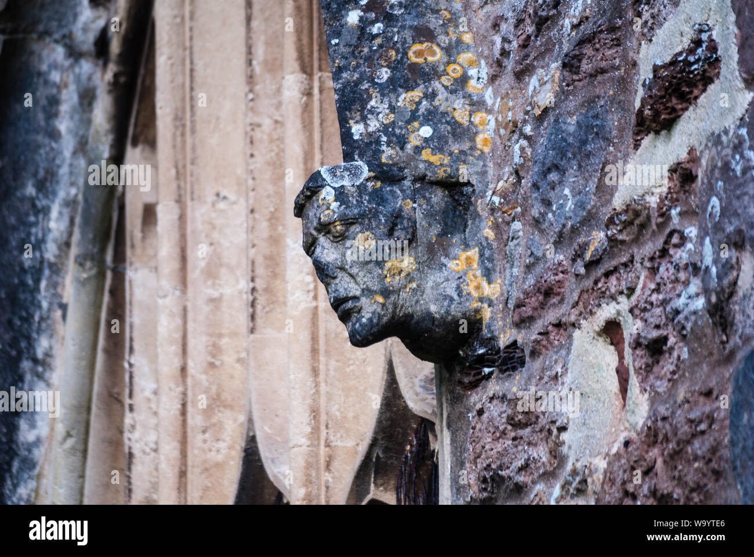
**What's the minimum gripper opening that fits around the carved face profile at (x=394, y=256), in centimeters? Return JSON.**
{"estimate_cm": 21.2}

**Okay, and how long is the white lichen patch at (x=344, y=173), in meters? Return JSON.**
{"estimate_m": 0.056}

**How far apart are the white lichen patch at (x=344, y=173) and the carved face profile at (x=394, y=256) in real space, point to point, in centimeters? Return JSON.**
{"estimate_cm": 11.7}

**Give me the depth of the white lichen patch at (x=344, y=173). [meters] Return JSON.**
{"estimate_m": 1.819}

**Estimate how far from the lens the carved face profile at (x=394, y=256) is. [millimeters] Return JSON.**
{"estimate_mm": 1794}

